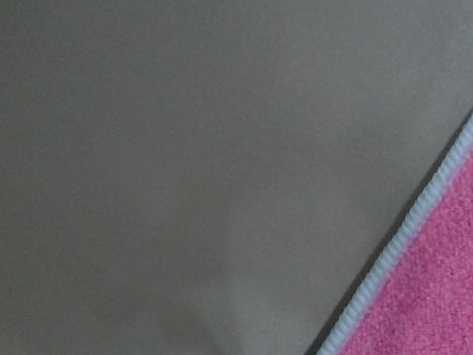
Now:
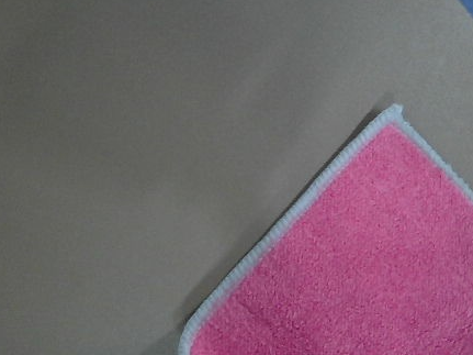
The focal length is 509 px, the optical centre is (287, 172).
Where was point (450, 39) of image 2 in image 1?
out of view
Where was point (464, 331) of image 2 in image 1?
out of view
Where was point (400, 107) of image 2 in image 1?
out of view
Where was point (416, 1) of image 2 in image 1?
out of view
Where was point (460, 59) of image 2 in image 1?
out of view
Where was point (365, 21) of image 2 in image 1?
out of view
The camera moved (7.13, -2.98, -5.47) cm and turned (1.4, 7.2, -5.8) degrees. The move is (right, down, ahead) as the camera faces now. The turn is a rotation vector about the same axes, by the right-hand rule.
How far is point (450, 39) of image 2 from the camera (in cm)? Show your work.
Same point in image 1: out of view, so can't triangulate
Depth ~ 24.3 cm
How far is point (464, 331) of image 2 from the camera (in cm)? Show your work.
Same point in image 1: out of view, so can't triangulate
Depth ~ 26.2 cm
